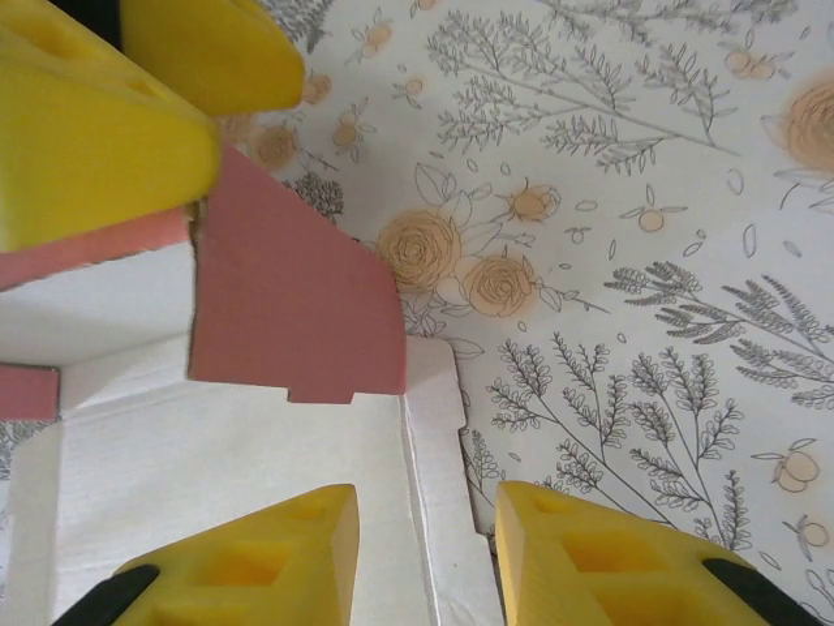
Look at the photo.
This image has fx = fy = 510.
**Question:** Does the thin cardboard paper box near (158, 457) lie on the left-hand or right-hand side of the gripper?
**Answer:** It's left for the thin cardboard paper box near (158, 457).

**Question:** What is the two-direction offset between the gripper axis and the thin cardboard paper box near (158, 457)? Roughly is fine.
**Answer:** The in-plane displacement from the gripper axis to the thin cardboard paper box near (158, 457) amounts to 13 cm left and 9 cm down.

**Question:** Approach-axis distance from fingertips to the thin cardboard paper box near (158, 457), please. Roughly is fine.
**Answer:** The thin cardboard paper box near (158, 457): 12 cm.

